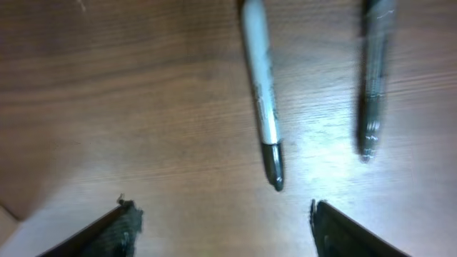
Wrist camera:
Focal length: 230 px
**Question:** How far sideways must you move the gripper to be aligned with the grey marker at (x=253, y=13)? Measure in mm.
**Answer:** Estimate: 14 mm to the right.

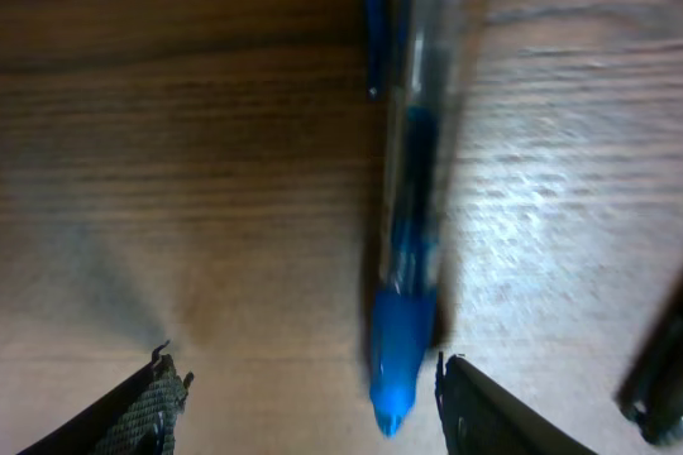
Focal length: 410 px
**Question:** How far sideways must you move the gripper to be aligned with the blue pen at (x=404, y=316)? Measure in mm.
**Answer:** Estimate: 19 mm to the right.

